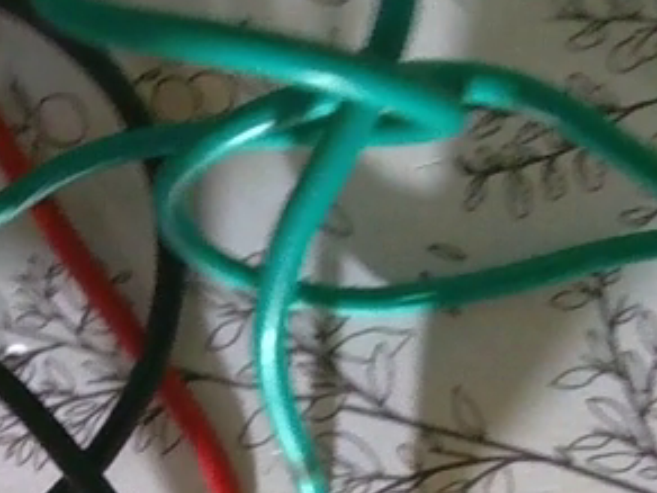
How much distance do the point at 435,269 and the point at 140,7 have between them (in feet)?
0.135

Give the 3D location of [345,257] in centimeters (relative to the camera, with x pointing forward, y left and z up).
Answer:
(9.4, -0.2, -0.1)

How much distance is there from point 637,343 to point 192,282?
47mm

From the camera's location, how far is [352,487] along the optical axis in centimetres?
9.5

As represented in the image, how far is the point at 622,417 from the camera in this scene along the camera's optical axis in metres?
0.093

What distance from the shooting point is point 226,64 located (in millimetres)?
81

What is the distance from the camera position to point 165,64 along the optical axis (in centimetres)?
9.4

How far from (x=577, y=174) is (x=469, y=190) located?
0.011 metres

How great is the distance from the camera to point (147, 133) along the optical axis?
0.092 meters

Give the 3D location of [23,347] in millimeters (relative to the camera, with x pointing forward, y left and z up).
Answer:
(97, 34, -11)

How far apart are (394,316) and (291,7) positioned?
34 mm

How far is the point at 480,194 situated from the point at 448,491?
0.032 meters

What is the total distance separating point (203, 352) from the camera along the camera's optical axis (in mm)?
95

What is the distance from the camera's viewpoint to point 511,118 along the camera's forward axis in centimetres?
9.2

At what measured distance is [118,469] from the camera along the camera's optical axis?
9.7 cm

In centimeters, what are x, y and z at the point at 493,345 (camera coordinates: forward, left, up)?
(9.4, -1.7, -1.1)

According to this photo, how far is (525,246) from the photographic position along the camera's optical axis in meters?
0.093

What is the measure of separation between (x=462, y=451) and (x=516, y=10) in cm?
4.6
